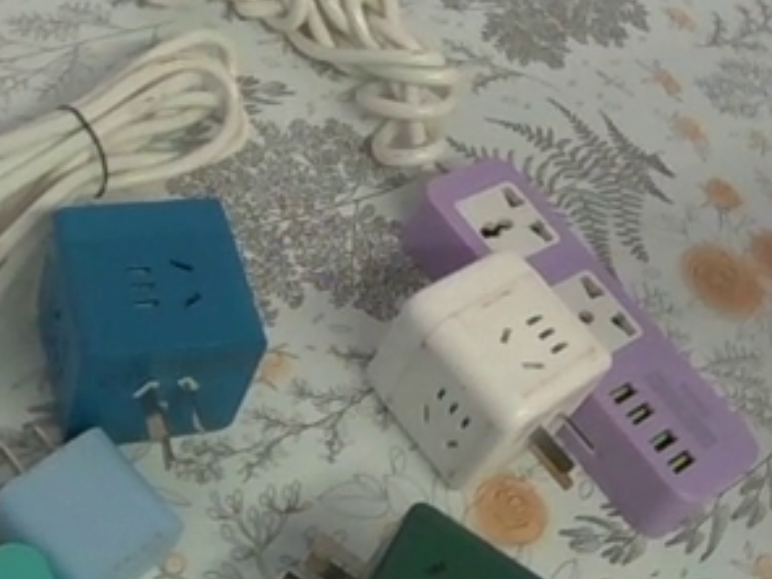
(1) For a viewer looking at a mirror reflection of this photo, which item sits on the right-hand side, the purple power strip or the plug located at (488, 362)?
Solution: the plug
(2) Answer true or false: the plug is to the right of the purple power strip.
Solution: false
